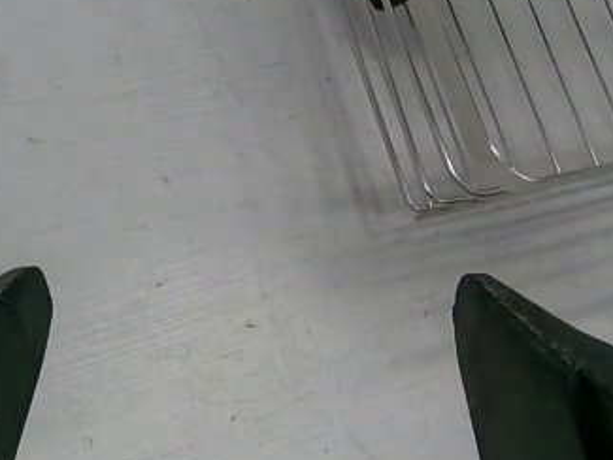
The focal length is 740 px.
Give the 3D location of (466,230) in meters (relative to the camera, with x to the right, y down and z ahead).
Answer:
(0.088, 0.000, 0.413)

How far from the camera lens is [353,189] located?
39.5cm

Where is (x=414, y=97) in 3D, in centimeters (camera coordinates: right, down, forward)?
(6.1, -7.6, 42.6)

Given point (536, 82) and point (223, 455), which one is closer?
point (223, 455)

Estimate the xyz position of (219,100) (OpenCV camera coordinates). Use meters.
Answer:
(-0.045, -0.067, 0.381)

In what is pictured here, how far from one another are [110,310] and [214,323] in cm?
4.8

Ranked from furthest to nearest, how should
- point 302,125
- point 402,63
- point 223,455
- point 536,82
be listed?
point 536,82 → point 402,63 → point 302,125 → point 223,455

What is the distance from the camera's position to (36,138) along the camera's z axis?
34.1cm

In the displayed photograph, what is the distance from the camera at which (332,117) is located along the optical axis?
40.3 centimetres

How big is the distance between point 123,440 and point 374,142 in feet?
0.662

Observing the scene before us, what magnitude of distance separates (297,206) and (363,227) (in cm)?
3.7

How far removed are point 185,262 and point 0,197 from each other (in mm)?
89

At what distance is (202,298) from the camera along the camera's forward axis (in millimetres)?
348

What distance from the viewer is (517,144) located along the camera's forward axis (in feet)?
1.456

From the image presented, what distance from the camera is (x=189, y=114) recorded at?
37.3cm

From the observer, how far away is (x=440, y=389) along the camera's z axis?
378mm

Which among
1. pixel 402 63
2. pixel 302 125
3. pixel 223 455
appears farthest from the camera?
pixel 402 63

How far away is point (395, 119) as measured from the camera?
41.7 cm

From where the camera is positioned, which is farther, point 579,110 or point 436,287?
point 579,110

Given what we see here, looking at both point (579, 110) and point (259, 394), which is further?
point (579, 110)

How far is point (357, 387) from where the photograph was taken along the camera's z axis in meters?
0.363

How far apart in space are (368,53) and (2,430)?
33.9 cm

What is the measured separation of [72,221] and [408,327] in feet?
0.571
